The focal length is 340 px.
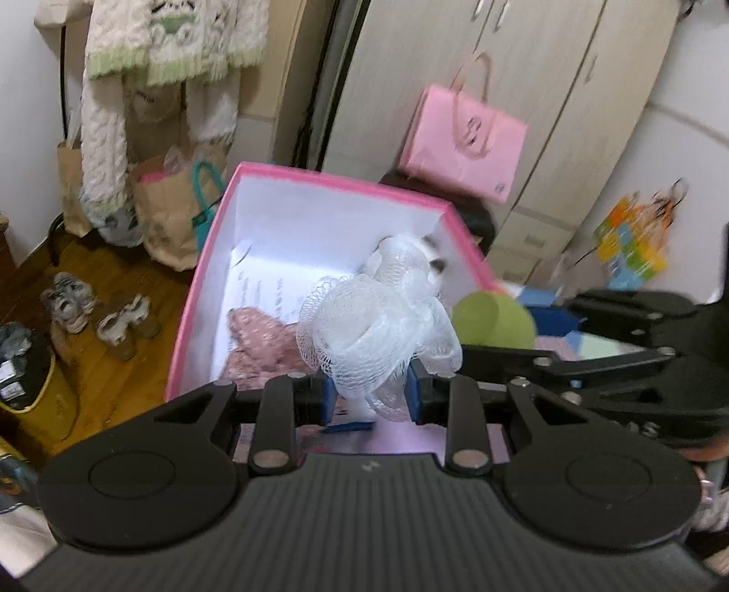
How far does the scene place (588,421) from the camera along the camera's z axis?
65mm

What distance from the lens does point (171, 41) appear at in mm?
487

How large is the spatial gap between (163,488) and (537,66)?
114.0cm

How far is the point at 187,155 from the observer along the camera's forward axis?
86.4 cm

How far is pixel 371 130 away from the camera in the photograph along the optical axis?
937 mm

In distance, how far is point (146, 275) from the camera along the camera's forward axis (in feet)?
3.41

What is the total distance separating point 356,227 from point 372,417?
17.9 centimetres

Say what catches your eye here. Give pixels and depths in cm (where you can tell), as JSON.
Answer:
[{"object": "pink bag", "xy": [464, 141], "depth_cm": 85.1}, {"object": "open pink box", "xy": [318, 180], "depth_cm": 29.1}, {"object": "white mesh bath pouf", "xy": [377, 328]}]

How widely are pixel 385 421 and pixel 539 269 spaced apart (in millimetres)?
1278

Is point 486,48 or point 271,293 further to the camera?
point 486,48

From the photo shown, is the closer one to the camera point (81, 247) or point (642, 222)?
point (642, 222)

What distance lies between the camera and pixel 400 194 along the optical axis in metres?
0.31

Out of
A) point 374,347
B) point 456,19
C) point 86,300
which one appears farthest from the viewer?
point 86,300

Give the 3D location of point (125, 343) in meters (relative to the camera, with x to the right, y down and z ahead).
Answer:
(-0.734, 0.185, 0.828)

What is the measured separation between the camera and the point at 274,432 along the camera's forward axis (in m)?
0.07

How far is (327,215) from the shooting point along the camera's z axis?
1.032ft

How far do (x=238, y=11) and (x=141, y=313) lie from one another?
92.5cm

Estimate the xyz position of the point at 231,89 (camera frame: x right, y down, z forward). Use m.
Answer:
(-0.424, -0.599, 0.876)
